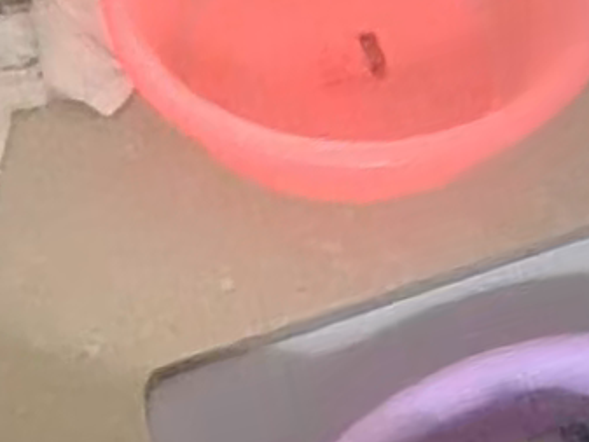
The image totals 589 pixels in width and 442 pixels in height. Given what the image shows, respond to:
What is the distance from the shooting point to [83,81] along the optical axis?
0.61 metres

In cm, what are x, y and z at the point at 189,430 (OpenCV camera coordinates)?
(-5.1, 10.2, 56.2)

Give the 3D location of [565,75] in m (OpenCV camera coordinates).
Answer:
(0.123, -0.066, 0.525)

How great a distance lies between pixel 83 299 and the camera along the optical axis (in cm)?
55.3

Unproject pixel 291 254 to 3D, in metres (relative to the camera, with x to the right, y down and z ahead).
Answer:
(-0.002, 0.016, 0.560)

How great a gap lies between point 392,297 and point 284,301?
54 mm

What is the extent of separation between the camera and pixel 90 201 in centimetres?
58.3

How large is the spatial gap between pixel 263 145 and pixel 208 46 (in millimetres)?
108

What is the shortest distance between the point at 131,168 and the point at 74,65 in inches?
2.75

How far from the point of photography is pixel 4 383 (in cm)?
52.8

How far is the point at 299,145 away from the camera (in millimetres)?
520

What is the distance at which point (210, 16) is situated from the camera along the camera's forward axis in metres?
0.61

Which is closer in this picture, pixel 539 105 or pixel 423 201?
pixel 539 105

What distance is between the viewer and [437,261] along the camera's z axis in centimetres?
56.7

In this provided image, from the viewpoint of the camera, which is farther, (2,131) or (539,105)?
(2,131)

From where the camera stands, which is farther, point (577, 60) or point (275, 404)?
point (275, 404)

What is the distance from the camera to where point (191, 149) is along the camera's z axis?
1.940ft

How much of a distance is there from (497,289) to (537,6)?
0.527 feet

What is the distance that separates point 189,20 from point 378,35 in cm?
11.0

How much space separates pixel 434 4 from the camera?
642 mm

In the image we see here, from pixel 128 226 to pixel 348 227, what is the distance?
110 millimetres
